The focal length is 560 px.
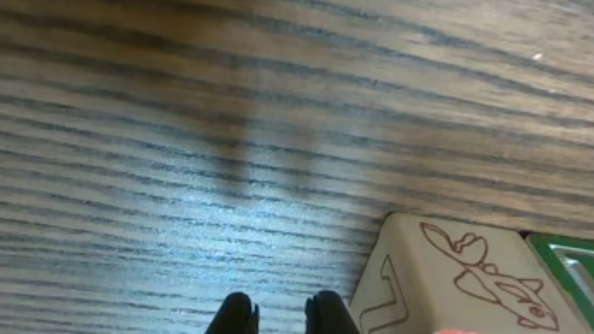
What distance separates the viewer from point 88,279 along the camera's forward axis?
0.117 m

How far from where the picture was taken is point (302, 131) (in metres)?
0.103

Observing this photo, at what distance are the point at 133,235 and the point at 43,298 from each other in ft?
0.087

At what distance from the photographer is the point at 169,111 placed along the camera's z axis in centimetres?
9.8

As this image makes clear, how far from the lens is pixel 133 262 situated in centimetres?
11.6

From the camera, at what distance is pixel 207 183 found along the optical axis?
0.107m

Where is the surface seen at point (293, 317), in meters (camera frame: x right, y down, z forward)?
(-0.001, 0.034, 0.129)

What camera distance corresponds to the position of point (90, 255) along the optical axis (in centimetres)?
11.4

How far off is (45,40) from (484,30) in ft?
0.243

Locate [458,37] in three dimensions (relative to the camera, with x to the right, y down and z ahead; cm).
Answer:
(2.8, -2.2, 9.6)

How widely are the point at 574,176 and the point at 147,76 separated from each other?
0.085m

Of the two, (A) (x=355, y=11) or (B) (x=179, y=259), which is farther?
(B) (x=179, y=259)

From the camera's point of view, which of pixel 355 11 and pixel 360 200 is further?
pixel 360 200

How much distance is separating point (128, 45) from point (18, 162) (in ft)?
0.104

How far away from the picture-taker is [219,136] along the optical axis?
102mm

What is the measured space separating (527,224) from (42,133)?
9.8 centimetres

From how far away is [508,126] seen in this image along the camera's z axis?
0.107 metres

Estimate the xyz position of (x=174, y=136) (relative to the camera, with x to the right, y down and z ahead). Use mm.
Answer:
(-22, -6, 101)

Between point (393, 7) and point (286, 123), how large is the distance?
2.7 centimetres

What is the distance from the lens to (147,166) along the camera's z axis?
104 millimetres
